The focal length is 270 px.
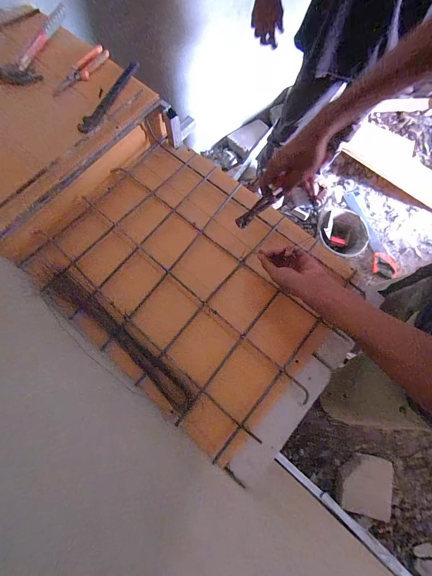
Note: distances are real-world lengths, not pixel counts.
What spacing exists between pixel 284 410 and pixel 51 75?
101.5 centimetres

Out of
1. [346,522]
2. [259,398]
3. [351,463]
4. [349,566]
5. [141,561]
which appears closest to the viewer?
[141,561]

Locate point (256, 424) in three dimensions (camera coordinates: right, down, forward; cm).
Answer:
(8.5, 28.8, 56.5)

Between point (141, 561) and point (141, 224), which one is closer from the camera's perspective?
point (141, 561)

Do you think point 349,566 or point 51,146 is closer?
point 51,146

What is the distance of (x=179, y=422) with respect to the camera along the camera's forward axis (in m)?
0.56

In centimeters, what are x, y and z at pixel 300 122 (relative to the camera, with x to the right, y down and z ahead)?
(31.4, -61.8, 99.9)

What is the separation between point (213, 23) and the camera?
1112 millimetres

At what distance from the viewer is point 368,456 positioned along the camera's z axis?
123.6 cm

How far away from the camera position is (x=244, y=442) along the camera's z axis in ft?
1.83

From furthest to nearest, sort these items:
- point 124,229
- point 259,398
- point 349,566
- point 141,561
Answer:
1. point 349,566
2. point 124,229
3. point 259,398
4. point 141,561

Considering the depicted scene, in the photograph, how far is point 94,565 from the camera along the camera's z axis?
14.66 inches

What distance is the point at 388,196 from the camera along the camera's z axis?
1605 millimetres

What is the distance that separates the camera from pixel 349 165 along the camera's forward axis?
1595mm

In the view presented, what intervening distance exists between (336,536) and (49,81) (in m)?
1.84

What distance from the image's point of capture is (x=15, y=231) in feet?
2.00

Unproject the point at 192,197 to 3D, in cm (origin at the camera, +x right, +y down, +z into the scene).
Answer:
(-6.0, -23.2, 68.9)

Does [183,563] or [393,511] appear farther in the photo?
[393,511]

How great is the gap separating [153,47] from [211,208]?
0.93 m

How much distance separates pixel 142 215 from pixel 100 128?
0.737 feet

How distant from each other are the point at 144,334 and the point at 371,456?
4.169 feet

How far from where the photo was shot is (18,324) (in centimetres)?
56.1

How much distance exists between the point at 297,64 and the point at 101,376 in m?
1.82
